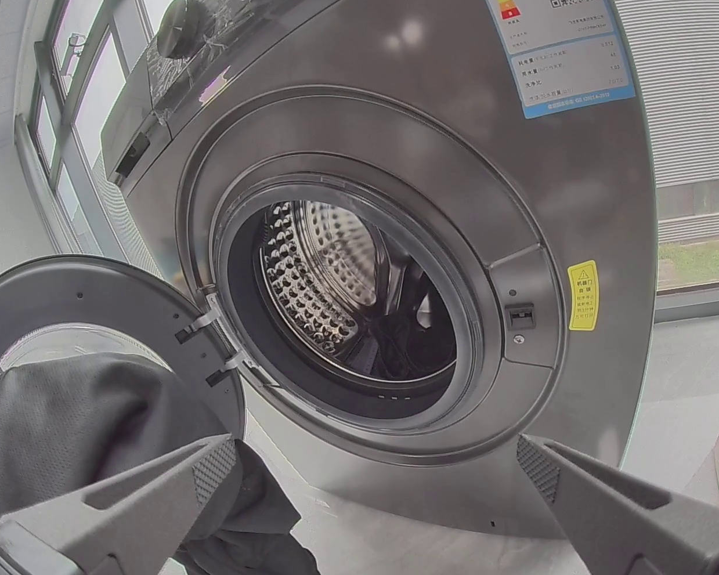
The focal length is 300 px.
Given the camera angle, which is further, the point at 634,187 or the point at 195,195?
the point at 195,195

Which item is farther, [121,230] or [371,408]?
[121,230]

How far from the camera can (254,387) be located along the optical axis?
0.470 metres

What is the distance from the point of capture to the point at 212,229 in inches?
12.85

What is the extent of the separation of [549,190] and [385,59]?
5.10 inches

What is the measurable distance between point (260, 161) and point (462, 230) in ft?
0.598

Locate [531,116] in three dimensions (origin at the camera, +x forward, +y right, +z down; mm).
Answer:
(142, 97, -97)

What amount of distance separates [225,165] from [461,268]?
0.781 feet

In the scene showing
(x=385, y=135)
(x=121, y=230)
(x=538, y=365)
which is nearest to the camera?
(x=385, y=135)

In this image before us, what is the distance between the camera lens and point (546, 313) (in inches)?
7.80

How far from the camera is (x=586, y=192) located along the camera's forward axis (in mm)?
147

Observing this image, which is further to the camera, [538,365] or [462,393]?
[462,393]

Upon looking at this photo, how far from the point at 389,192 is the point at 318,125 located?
0.073 m

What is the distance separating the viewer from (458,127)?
0.165 m

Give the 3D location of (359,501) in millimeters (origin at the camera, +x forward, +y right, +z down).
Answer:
(551, -2, 447)

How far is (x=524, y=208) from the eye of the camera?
0.172m

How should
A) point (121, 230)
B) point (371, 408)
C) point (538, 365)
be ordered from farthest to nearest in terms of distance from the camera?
point (121, 230) → point (371, 408) → point (538, 365)

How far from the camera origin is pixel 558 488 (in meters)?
0.069

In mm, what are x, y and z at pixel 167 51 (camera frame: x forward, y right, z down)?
(206, -179, -218)

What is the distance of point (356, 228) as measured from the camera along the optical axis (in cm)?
58.7

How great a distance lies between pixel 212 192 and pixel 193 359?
229 mm

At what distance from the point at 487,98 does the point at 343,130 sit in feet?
0.332

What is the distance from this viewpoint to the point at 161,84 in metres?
0.237
